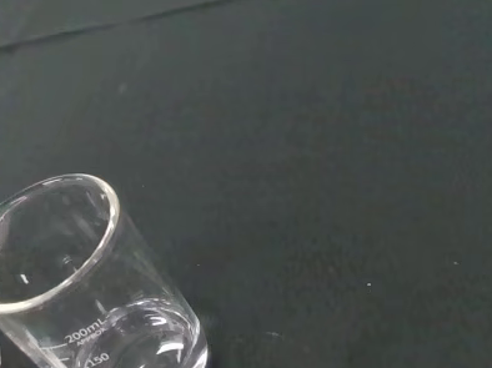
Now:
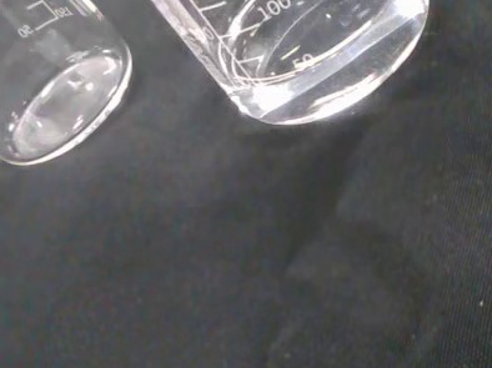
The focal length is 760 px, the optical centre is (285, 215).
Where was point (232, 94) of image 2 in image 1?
out of view
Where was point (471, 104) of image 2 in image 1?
out of view
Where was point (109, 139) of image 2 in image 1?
out of view
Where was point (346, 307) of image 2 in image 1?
out of view
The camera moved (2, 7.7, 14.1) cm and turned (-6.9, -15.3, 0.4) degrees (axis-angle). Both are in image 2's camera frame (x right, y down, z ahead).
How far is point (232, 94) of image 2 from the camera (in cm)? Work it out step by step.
Match in image 1: out of view, so can't triangulate
Depth by eye ~ 21.0 cm
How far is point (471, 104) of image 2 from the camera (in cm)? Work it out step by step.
Match in image 1: out of view, so can't triangulate
Depth by eye ~ 17.7 cm
